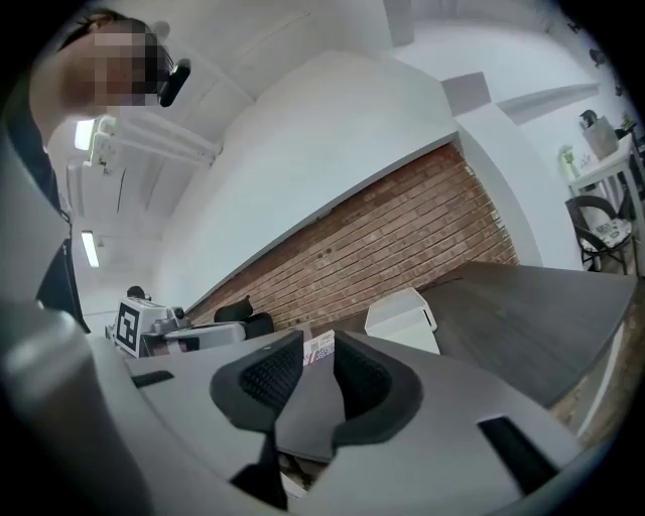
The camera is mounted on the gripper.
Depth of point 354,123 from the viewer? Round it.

78 cm

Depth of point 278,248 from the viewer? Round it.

117 cm

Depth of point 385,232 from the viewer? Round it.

86 cm

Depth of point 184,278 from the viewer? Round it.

169 cm

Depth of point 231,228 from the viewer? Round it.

121 cm

